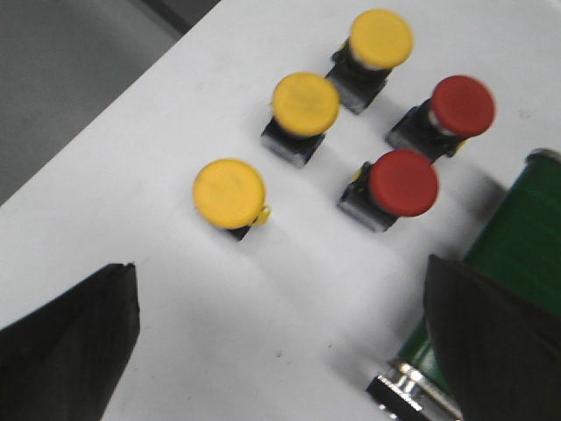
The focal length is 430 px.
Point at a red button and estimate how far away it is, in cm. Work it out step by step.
Pixel: (401, 180)
Edges: (369, 183), (437, 183)
Size in pixels = 437 - 369 = 68 px
Actual size ≈ 3.7 cm
Depth = focal length · actual size / size in pixels = 430 · 3.7 / 68 = 23.4 cm
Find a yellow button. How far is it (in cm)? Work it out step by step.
Pixel: (304, 96)
Edges: (273, 104), (338, 104)
Size in pixels = 338 - 273 = 65 px
Actual size ≈ 3.7 cm
Depth = focal length · actual size / size in pixels = 430 · 3.7 / 65 = 24.5 cm
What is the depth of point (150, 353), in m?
0.27
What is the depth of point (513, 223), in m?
0.24
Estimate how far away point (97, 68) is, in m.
1.08
